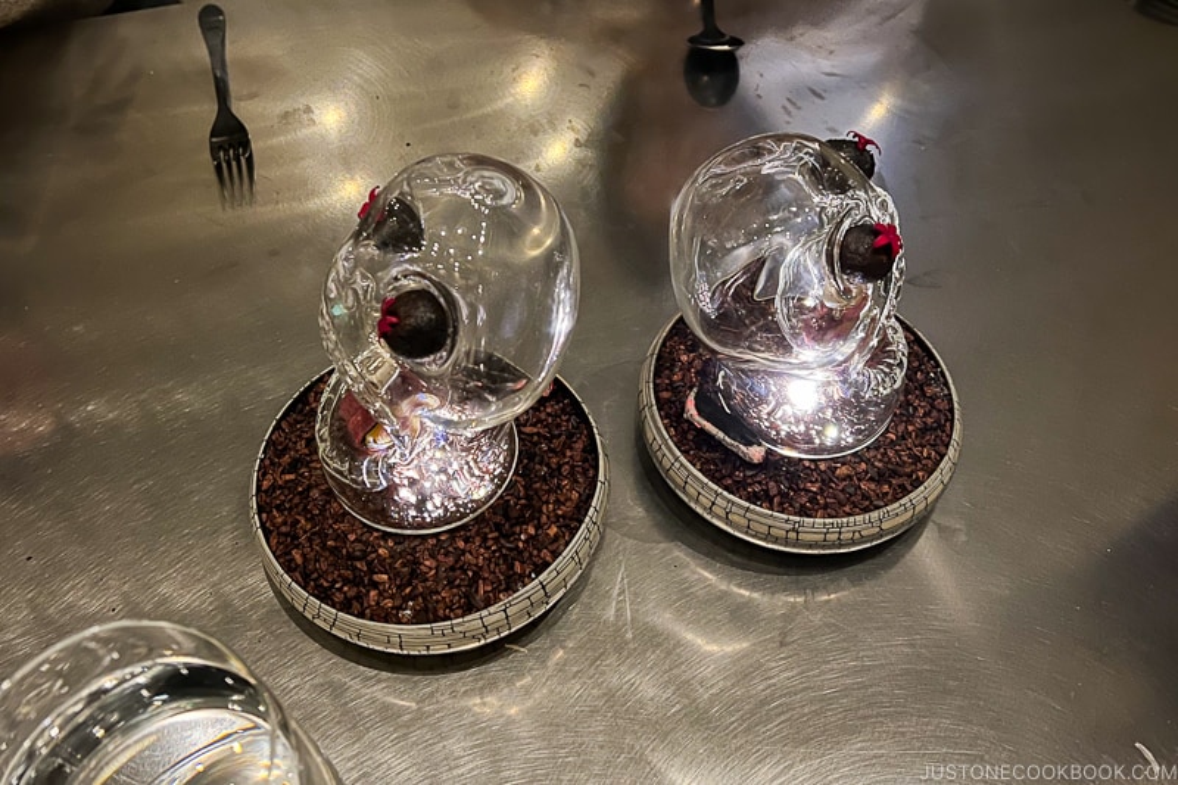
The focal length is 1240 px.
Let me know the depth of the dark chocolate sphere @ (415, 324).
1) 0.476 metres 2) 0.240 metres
1)
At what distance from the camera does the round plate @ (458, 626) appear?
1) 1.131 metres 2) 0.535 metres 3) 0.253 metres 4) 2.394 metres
2)
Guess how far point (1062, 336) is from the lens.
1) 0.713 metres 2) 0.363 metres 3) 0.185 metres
1)
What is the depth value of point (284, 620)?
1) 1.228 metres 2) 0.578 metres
2)
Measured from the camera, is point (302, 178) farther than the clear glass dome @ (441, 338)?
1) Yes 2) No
1)
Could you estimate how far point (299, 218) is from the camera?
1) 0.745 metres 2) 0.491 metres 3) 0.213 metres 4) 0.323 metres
1)
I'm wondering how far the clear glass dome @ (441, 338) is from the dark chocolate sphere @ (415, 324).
0.014 metres.
